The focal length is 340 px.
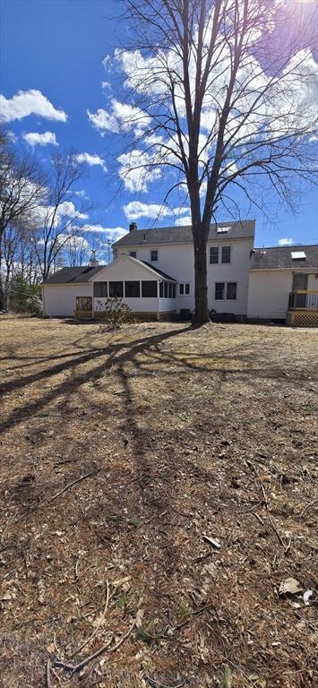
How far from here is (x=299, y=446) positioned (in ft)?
9.62

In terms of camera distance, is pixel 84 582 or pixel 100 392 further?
pixel 100 392

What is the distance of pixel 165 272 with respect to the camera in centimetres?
2295

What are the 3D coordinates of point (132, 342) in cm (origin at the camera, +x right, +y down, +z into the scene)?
(-68, -3, 859)

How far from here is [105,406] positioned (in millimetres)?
3977

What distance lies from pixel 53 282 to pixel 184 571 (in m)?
25.3

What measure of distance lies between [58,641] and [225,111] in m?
14.5

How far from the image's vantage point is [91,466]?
8.86 ft

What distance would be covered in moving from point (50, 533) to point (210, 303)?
20.4 meters

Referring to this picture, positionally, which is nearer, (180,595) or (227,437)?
(180,595)

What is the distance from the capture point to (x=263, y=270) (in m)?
19.0

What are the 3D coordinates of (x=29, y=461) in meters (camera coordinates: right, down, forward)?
(-1.08, 0.98, 2.79)

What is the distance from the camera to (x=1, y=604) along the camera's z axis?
1.62 m

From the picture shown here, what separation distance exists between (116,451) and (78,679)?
1630 mm

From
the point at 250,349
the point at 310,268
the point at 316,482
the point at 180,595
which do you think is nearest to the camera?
the point at 180,595

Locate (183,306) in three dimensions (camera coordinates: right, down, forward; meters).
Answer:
(1.64, -2.52, 22.88)

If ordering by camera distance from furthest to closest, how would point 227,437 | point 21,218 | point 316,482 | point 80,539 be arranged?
point 21,218 → point 227,437 → point 316,482 → point 80,539

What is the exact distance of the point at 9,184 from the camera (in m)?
28.6

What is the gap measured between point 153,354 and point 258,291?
14.3 metres

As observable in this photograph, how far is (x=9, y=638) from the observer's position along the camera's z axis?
1463mm

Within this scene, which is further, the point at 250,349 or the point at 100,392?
the point at 250,349

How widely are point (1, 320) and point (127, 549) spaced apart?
70.6 ft

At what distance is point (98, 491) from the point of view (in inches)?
94.3
